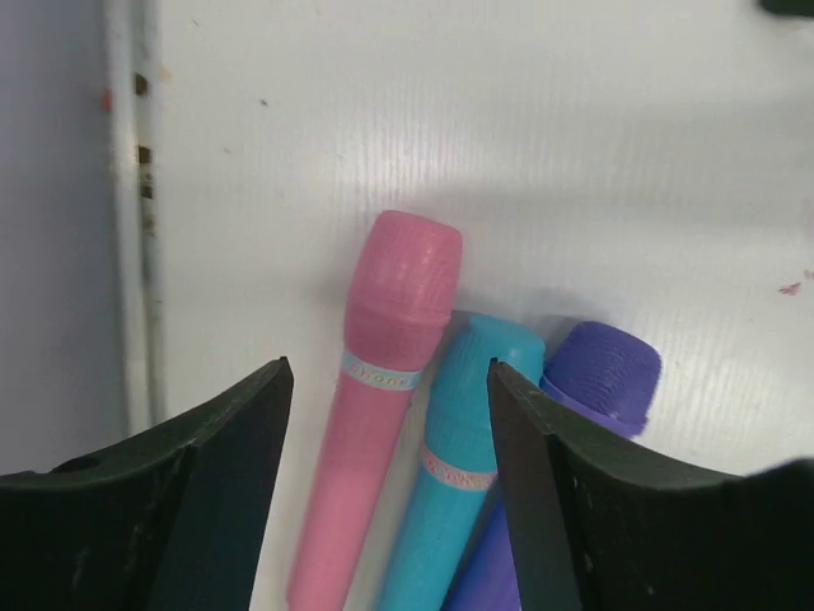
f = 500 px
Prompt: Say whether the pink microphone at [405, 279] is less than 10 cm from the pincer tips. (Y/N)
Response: Y

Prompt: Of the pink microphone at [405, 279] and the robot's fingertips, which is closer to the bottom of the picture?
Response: the robot's fingertips

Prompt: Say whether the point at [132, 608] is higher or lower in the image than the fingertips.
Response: lower

